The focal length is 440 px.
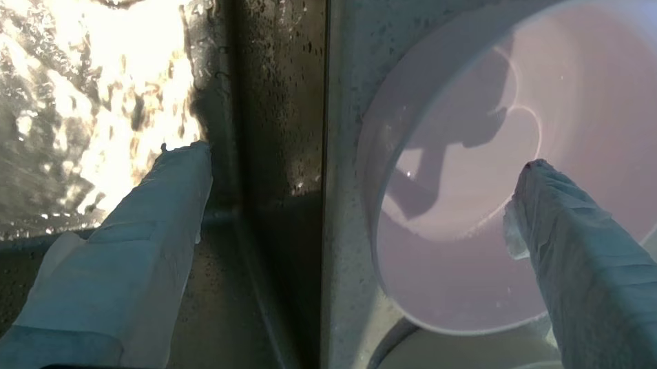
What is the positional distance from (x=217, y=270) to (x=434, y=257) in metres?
0.24

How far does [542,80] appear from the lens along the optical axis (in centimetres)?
17.9

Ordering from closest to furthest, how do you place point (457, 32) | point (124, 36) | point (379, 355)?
point (457, 32), point (379, 355), point (124, 36)

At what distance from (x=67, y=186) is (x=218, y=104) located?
5.70 inches

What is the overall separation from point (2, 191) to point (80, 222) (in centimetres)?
6.3

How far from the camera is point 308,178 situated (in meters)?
0.21

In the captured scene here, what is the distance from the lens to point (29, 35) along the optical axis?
313mm

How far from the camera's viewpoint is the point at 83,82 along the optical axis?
0.34m

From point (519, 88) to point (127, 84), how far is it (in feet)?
0.95

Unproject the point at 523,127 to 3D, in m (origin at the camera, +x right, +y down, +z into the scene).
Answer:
(0.083, -0.024, 0.190)

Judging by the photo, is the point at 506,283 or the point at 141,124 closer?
the point at 506,283

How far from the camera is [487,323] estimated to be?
0.17m

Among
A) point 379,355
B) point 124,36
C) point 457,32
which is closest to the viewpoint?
point 457,32

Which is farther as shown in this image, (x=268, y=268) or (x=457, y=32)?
(x=268, y=268)

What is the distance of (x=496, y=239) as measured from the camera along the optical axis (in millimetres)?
197

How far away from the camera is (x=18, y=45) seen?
12.36 inches

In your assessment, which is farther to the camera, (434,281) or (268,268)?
(268,268)

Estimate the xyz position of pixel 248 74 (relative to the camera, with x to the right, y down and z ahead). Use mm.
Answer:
(-59, -80, 324)

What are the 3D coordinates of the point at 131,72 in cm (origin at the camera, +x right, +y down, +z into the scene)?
(-15.4, -8.7, 34.4)

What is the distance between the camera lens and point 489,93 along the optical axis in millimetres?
179

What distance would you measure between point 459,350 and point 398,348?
1.30 inches

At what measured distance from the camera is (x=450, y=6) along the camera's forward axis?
6.00 inches

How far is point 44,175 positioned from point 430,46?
0.34 m
